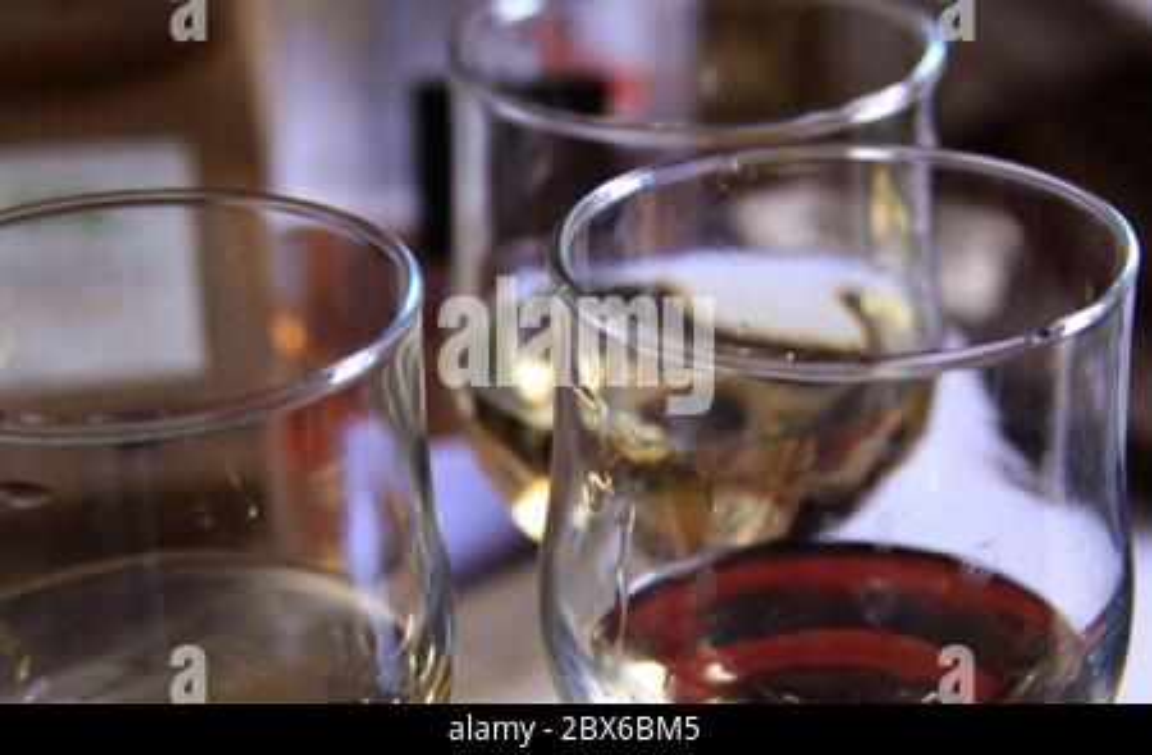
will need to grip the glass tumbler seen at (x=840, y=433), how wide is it around 2.7 inches
